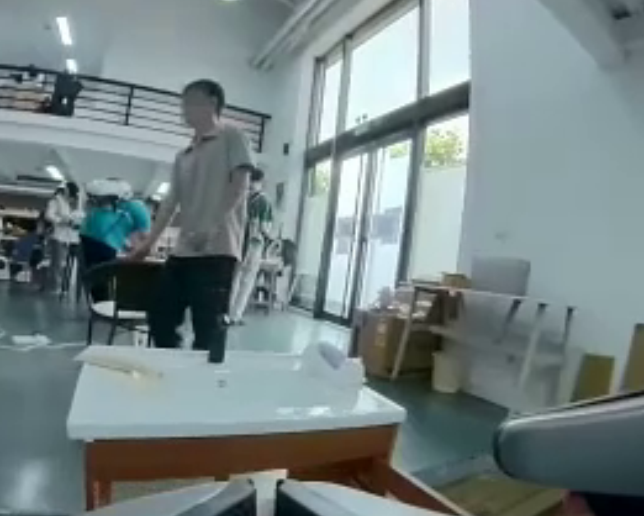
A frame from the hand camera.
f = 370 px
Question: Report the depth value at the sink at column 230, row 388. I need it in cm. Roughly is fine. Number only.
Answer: 69

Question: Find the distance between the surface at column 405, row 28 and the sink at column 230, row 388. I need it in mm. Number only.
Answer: 4899

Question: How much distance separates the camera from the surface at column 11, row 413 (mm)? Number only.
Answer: 1119

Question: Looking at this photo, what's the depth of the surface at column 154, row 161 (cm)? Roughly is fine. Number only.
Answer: 560

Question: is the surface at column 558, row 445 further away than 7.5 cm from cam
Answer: yes

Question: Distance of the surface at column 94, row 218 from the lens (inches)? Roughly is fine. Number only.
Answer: 118

